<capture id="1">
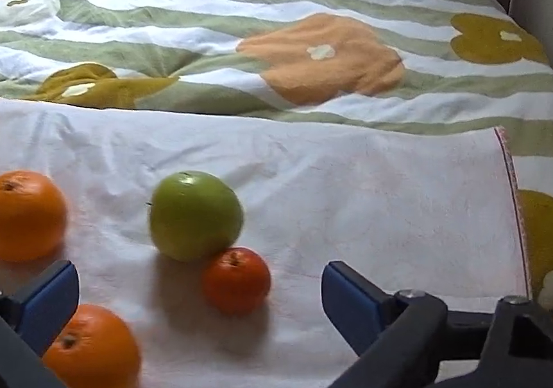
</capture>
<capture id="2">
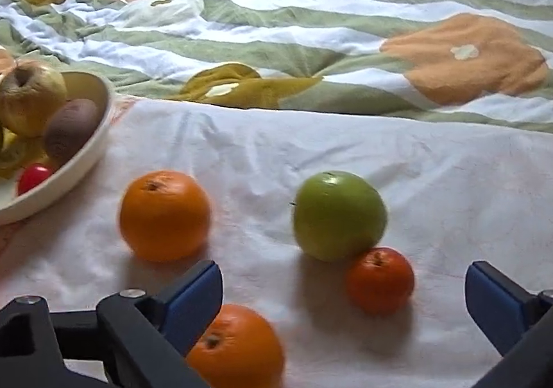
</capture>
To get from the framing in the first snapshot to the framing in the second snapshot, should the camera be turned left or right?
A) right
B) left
B
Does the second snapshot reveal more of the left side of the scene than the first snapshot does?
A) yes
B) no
A
